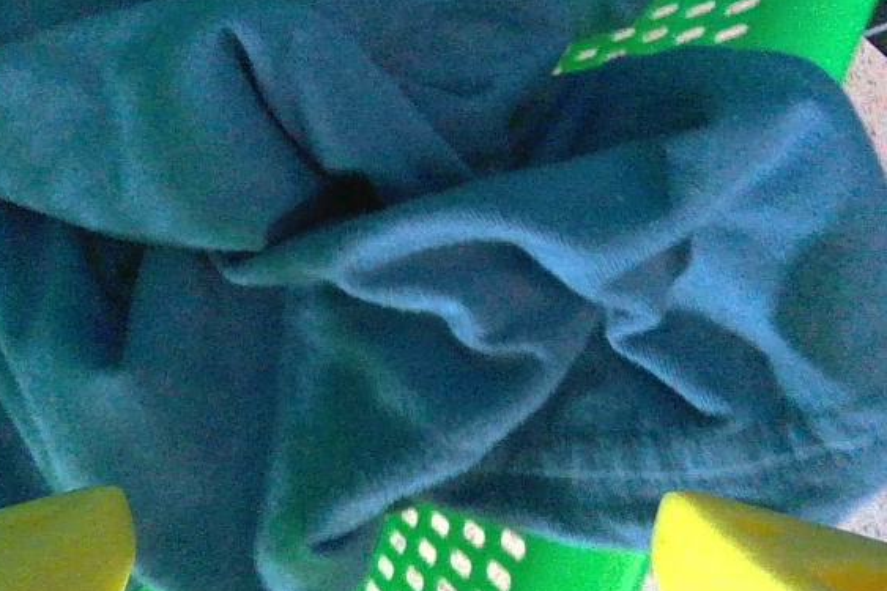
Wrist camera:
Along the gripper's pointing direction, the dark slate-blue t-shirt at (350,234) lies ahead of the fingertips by 0.03m.
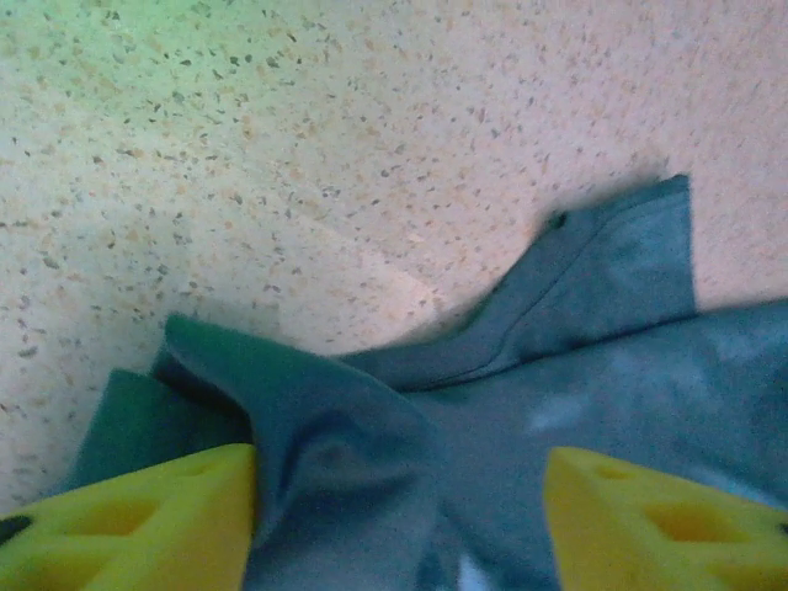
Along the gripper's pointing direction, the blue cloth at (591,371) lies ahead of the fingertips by 0.11m.
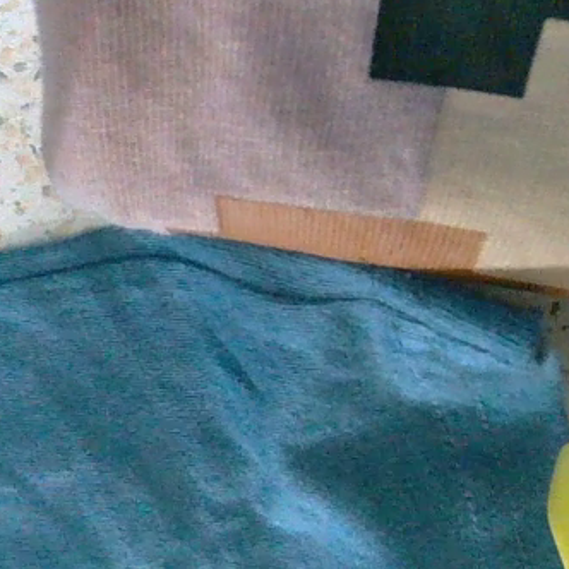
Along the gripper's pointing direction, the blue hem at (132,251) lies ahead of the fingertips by 0.04m.
